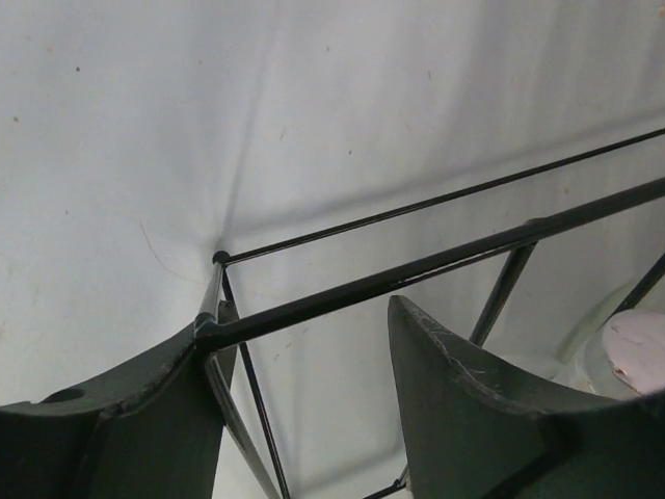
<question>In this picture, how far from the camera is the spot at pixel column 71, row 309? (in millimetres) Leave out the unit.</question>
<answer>275</answer>
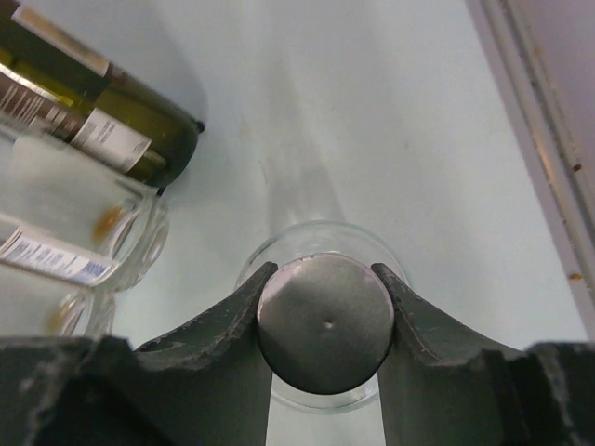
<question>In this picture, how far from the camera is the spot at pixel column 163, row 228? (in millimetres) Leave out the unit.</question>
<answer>358</answer>
